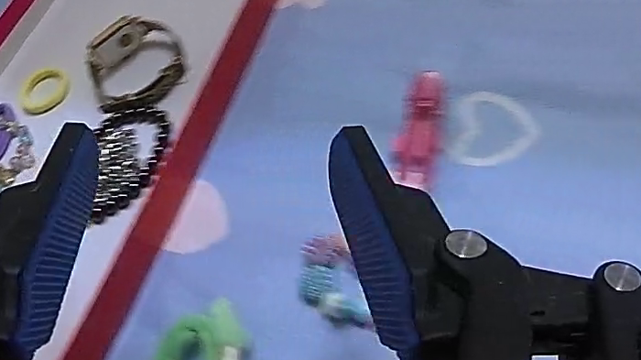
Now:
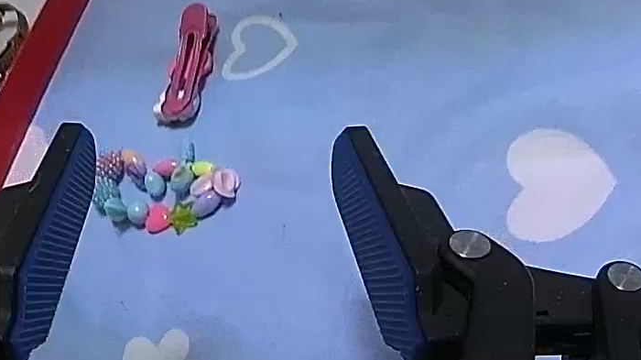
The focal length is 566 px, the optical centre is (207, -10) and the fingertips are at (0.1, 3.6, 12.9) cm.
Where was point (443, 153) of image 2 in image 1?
out of view
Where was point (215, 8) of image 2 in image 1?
[436, 75]
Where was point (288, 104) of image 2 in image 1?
[531, 203]
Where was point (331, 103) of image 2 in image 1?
[580, 205]
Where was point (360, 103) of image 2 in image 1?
[609, 207]
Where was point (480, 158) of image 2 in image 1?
out of view
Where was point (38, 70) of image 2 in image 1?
[211, 115]
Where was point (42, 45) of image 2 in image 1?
[218, 85]
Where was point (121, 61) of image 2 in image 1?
[314, 119]
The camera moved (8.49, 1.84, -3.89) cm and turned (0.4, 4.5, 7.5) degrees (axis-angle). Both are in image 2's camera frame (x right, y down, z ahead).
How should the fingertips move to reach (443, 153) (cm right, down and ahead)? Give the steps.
Same point in image 1: out of view, so can't triangulate
Depth by eye ≈ 17.3 cm
Right of the camera ≈ 8.0 cm
Down from the camera ≈ 5.5 cm
From the fingertips = (right, down, depth) − fingertips = (8.0, 5.5, 17.3) − (0.1, 3.6, 12.9) = (7.9, 1.9, 4.4) cm
Is that point where the fingertips would close? no
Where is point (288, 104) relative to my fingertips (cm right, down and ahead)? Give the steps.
Same point in image 1: (531, 203)
Lens distortion: too large to triangulate
Depth by eye ≈ 22.3 cm
Right of the camera ≈ 3.3 cm
Down from the camera ≈ 4.6 cm
From the fingertips = (right, down, depth) − fingertips = (3.3, 4.6, 22.3) − (0.1, 3.6, 12.9) = (3.2, 1.0, 9.4) cm
Is that point where the fingertips would close? no
